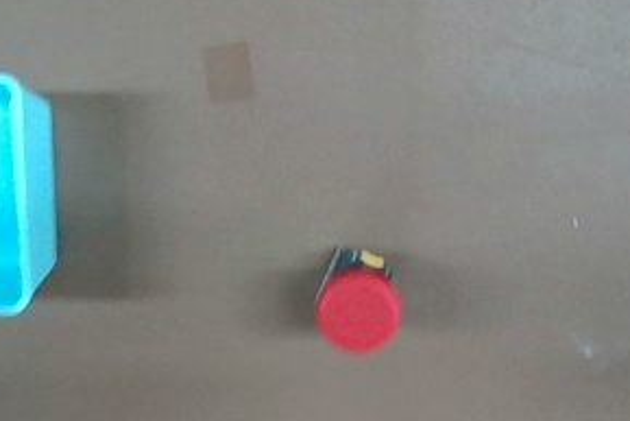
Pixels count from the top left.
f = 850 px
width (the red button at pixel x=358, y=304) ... 38 mm.
